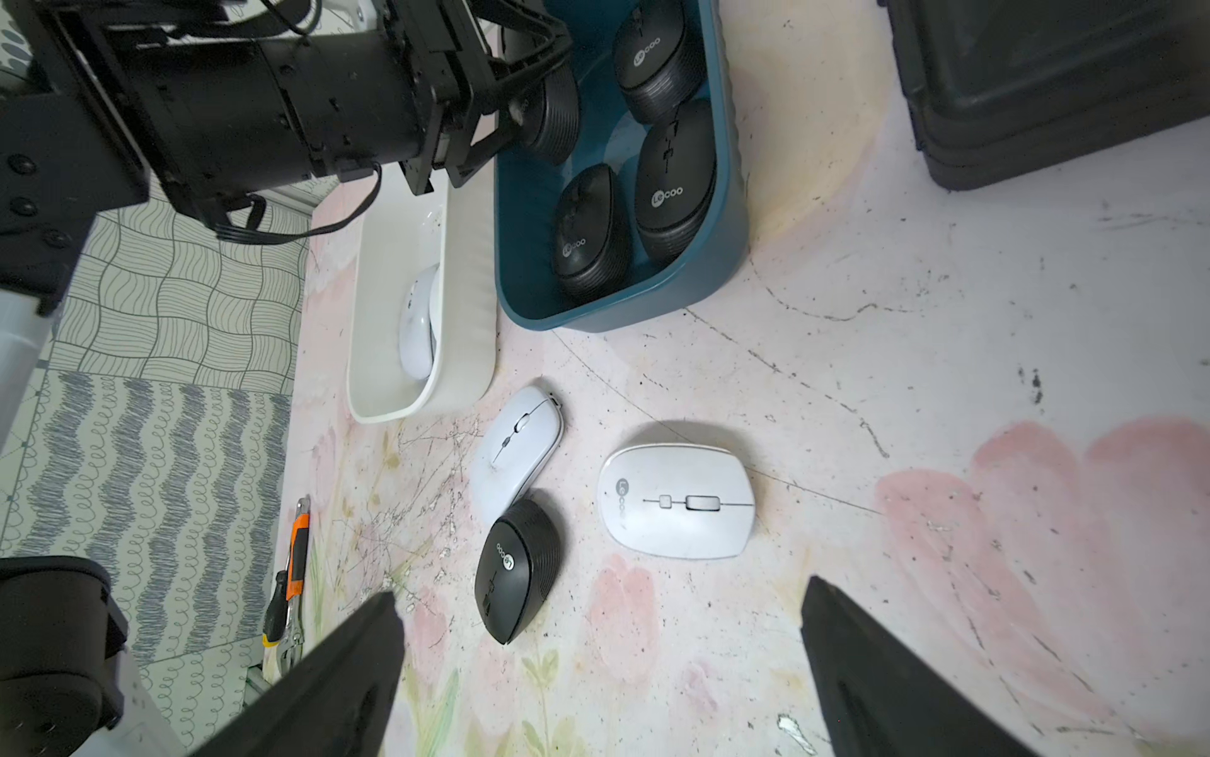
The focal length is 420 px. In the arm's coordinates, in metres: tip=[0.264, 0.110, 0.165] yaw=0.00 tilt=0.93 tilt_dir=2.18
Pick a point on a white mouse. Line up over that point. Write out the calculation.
White mouse: pixel (674, 492)
Spot straight below the gripper: (786, 546)
Offset right in the image ≈ -0.047 m
Offset up in the image ≈ 0.024 m
Image right, in the arm's axes = (cos(yaw), sin(yaw)) = (cos(0.00), sin(0.00)) = (1.000, 0.000)
Image up, in the arm's axes = (-sin(yaw), cos(yaw)) = (0.000, 1.000)
Move = offset right * image right + offset up * image up = -0.047 * (1.000, 0.000) + 0.024 * (0.000, 1.000) = (-0.047, 0.024) m
Goal = tip + move = (0.264, 0.110) + (-0.047, 0.024) = (0.217, 0.134) m
Length of the move = sqrt((-0.047)^2 + 0.024^2) = 0.053 m
Lined up before moving (within 0.02 m)? 0.053 >= 0.02, so no
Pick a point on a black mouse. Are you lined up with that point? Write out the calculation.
Black mouse: pixel (590, 256)
Spot straight below the gripper: (786, 546)
Offset right in the image ≈ -0.097 m
Offset up in the image ≈ 0.163 m
Image right, in the arm's axes = (cos(yaw), sin(yaw)) = (cos(0.00), sin(0.00)) = (1.000, 0.000)
Image up, in the arm's axes = (-sin(yaw), cos(yaw)) = (0.000, 1.000)
Move = offset right * image right + offset up * image up = -0.097 * (1.000, 0.000) + 0.163 * (0.000, 1.000) = (-0.097, 0.163) m
Goal = tip + move = (0.264, 0.110) + (-0.097, 0.163) = (0.167, 0.273) m
Length of the move = sqrt((-0.097)^2 + 0.163^2) = 0.190 m
Lined up (within 0.02 m)? 0.190 >= 0.02, so no
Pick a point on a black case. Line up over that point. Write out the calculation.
Black case: pixel (1035, 82)
Spot straight below the gripper: (786, 546)
Offset right in the image ≈ 0.105 m
Offset up in the image ≈ 0.142 m
Image right, in the arm's axes = (cos(yaw), sin(yaw)) = (cos(0.00), sin(0.00)) = (1.000, 0.000)
Image up, in the arm's axes = (-sin(yaw), cos(yaw)) = (0.000, 1.000)
Move = offset right * image right + offset up * image up = 0.105 * (1.000, 0.000) + 0.142 * (0.000, 1.000) = (0.105, 0.142) m
Goal = tip + move = (0.264, 0.110) + (0.105, 0.142) = (0.369, 0.252) m
Length of the move = sqrt(0.105^2 + 0.142^2) = 0.177 m
Lined up before moving (within 0.02 m)? 0.177 >= 0.02, so no
